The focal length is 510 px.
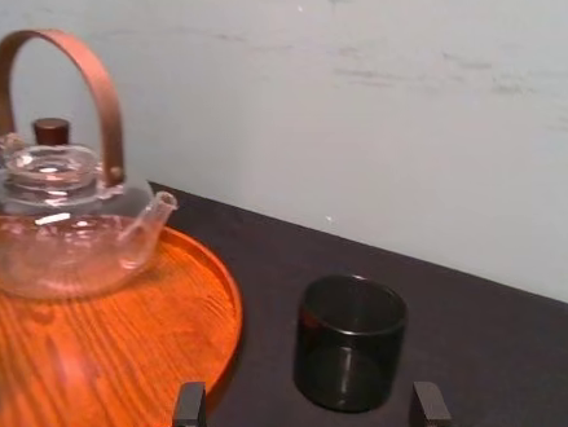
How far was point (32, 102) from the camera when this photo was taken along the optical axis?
73.8 cm

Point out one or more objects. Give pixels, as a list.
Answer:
- glass (349, 342)

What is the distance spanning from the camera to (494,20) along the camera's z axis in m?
0.43

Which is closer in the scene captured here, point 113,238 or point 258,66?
point 113,238

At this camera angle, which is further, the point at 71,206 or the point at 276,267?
the point at 276,267

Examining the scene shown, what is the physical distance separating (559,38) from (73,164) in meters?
0.39

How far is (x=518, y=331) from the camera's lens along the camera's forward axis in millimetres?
398

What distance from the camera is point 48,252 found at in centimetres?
36.1

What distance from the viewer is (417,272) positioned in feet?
1.57

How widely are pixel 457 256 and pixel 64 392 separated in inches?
14.49

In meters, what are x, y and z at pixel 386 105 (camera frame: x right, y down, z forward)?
(0.098, -0.103, 0.491)

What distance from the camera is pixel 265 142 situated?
0.57 meters

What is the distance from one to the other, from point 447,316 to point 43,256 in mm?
314

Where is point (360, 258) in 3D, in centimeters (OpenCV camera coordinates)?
(7.5, 4.4, 50.2)

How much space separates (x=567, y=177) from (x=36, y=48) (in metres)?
0.66

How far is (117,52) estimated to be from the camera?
2.078 feet

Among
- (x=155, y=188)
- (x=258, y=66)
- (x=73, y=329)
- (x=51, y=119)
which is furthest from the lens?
(x=155, y=188)

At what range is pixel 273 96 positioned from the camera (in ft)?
1.79
